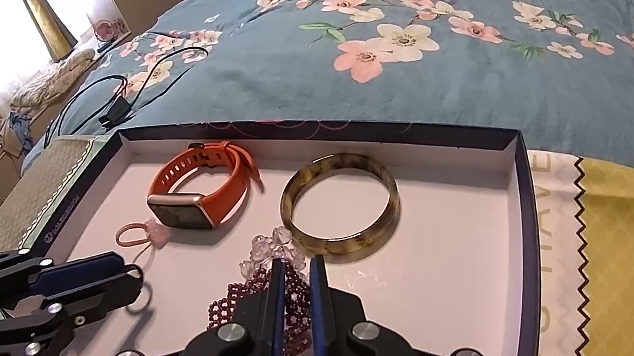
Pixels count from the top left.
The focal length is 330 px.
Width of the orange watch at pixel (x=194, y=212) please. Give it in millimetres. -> The true width of the orange watch at pixel (x=194, y=212) is 69mm.
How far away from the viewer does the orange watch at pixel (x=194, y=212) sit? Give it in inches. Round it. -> From the lens, the orange watch at pixel (x=194, y=212) is about 7in away.
